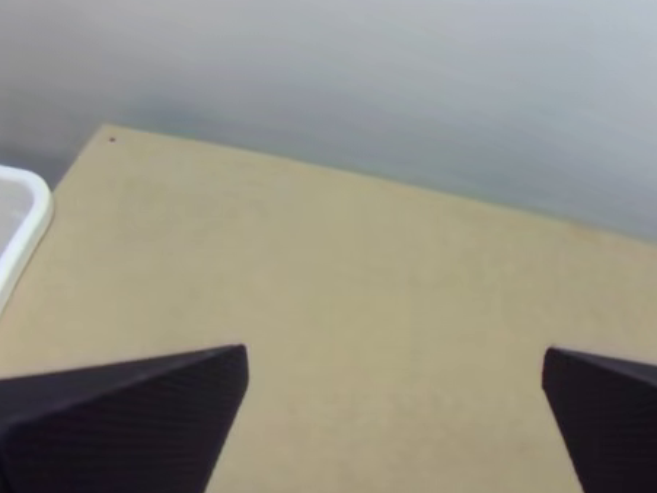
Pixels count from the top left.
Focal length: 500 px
Question: Camera distance of the surface at 315,413?
A) 0.34 m
B) 0.23 m
C) 0.16 m
Answer: A

Question: Tell which is farther away: the surface at 238,110 or the surface at 261,438.
A) the surface at 261,438
B) the surface at 238,110
Answer: B

Question: What distance separates the surface at 181,69 from the camera?
A) 0.07 m
B) 0.62 m
C) 0.30 m
D) 0.14 m
Answer: B

Question: Using depth, how far is the surface at 261,438 from the surface at 315,413?
A) 0.04 m
B) 0.09 m
Answer: A

Question: which of the surface at 105,381 and the surface at 194,115 does the camera see from farther away
A) the surface at 105,381
B) the surface at 194,115
Answer: B

Question: Is distance camera to the surface at 19,264 smaller than 0.6 m?
A) No
B) Yes
Answer: B

